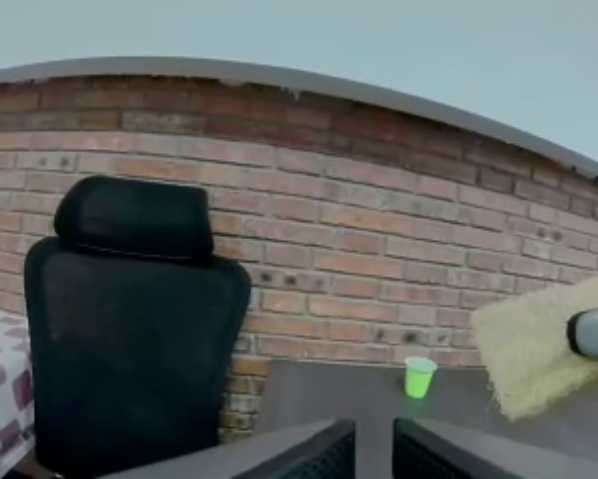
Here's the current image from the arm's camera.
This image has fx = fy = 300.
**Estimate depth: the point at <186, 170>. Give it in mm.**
798 millimetres

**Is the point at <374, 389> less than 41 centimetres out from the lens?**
nope

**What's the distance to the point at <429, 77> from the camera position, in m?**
0.631 metres

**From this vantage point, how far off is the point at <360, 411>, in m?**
0.559 metres

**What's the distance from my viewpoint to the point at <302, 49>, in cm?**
64.3 centimetres

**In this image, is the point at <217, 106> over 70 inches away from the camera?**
nope

